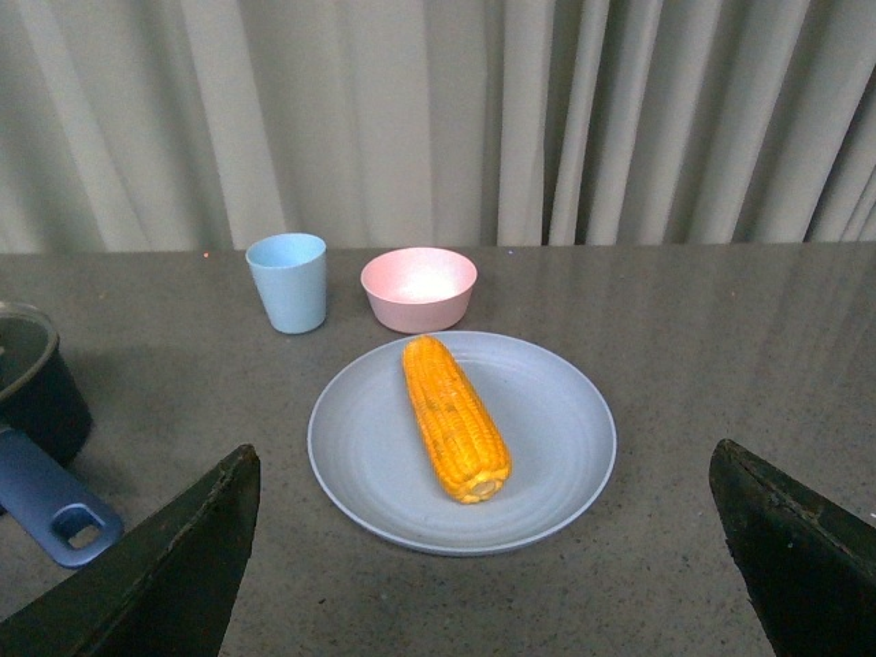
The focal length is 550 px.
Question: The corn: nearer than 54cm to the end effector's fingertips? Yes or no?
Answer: yes

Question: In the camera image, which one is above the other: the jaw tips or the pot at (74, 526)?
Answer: the jaw tips

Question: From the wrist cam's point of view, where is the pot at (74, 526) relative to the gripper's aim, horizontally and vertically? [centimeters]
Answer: 18.6cm left; 14.3cm down

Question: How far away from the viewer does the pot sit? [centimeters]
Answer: 26.4cm

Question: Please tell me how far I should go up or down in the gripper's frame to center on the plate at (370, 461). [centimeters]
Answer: 21.0cm down

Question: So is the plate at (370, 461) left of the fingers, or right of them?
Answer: left

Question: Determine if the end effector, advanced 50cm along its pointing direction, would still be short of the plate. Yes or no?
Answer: no

